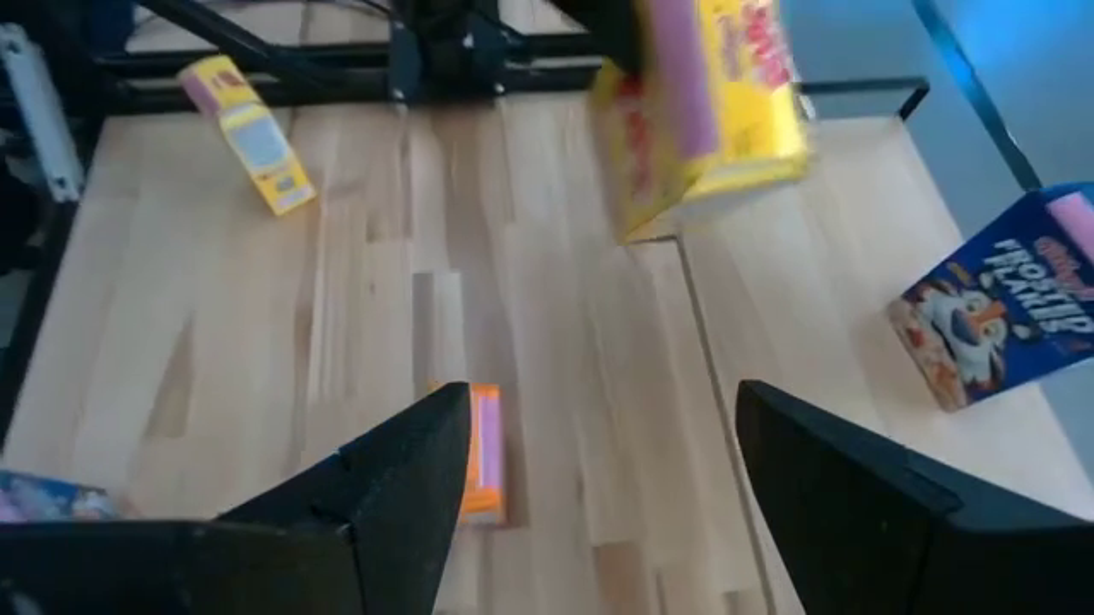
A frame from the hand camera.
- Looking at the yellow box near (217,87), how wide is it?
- about 4.1 centimeters
